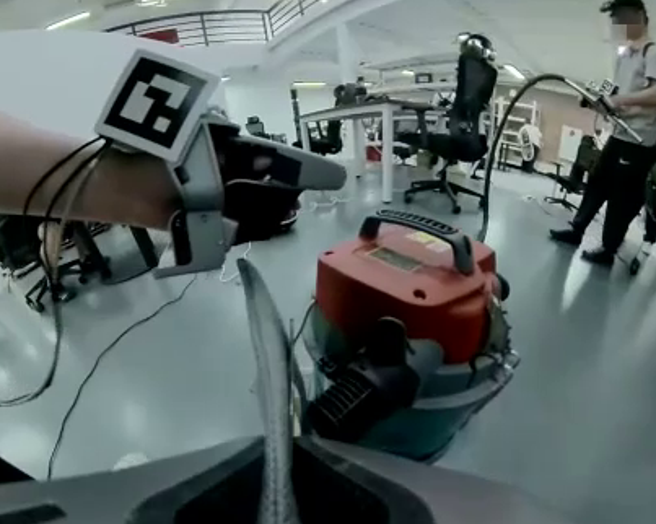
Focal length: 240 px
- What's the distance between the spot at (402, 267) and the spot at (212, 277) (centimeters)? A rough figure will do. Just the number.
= 112
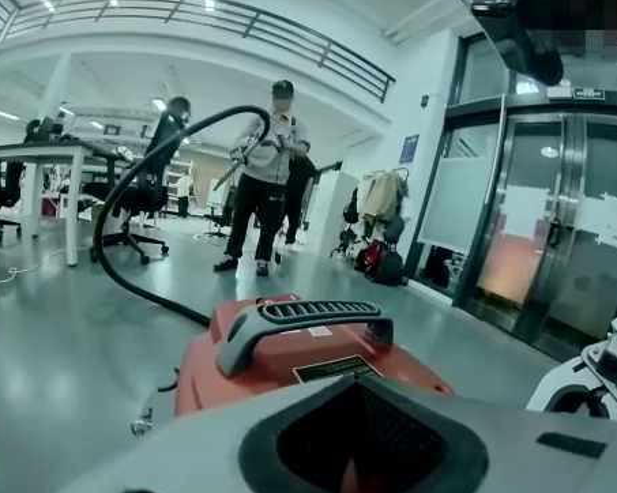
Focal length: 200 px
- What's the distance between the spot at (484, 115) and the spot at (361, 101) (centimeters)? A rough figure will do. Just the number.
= 192
